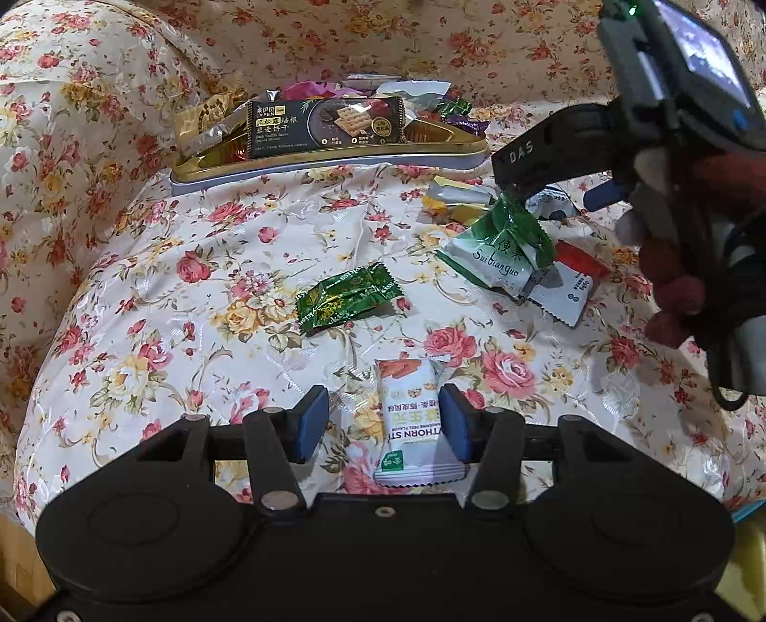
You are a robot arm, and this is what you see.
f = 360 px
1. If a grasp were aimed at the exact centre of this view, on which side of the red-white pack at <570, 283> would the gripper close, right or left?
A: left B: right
A
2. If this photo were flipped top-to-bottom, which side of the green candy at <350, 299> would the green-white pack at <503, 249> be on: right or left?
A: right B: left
A
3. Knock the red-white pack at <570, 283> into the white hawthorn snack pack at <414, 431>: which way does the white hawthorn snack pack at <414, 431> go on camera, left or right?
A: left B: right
A
